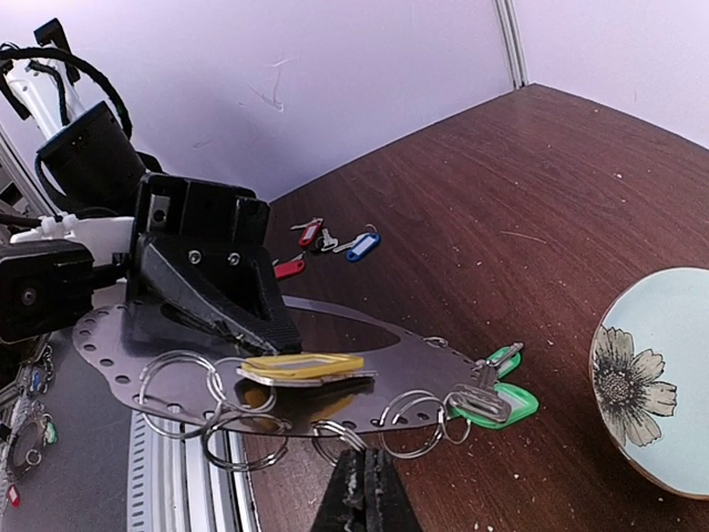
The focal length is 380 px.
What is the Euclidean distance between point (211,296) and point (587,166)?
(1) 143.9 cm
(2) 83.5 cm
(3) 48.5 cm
(3)
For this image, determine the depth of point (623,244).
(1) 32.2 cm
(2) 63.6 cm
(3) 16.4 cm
(1)
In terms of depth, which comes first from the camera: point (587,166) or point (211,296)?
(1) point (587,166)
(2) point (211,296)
(2)
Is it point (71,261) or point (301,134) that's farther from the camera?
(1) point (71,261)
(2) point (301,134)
(2)
